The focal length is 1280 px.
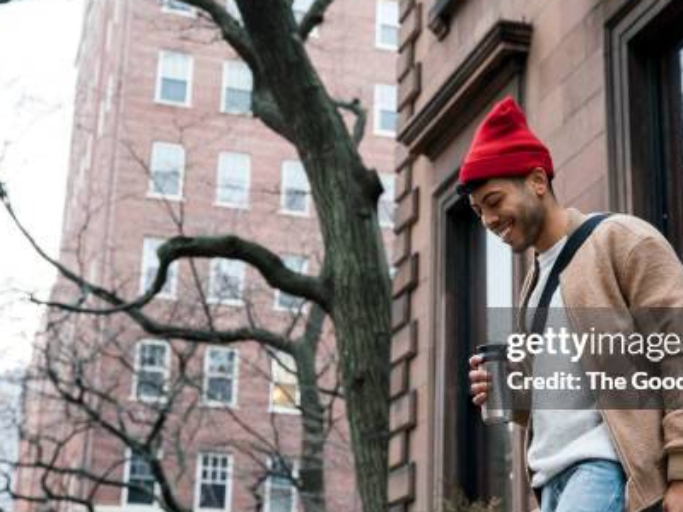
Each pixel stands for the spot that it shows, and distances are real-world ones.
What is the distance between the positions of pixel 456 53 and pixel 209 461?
2713 centimetres

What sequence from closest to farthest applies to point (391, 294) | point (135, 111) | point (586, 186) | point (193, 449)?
point (586, 186)
point (391, 294)
point (193, 449)
point (135, 111)

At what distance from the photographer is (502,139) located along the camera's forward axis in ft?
11.1

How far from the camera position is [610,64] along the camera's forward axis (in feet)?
28.2

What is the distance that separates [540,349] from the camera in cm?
334

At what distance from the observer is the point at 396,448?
1202cm

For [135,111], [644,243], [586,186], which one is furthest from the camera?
[135,111]

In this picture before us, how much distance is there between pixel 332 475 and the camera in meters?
37.4

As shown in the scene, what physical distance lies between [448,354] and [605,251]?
788cm

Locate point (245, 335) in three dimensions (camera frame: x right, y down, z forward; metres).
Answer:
(-1.25, 1.03, 16.69)

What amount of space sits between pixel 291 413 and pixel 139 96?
12466 millimetres

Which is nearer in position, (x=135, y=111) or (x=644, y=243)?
(x=644, y=243)

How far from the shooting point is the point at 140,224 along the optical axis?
4091cm

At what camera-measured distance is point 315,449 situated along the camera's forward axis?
68.5 feet

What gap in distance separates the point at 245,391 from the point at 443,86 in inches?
1112

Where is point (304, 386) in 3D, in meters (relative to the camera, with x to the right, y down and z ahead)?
(-0.57, 2.05, 20.11)

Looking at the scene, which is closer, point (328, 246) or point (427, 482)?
point (427, 482)

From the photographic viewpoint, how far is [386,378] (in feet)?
43.0

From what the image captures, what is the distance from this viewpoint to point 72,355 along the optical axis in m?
24.4

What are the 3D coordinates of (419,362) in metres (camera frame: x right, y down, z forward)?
(0.71, 0.98, 11.68)

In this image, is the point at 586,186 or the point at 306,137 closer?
the point at 586,186

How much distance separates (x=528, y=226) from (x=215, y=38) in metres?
15.1

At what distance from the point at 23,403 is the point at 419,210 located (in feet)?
59.4
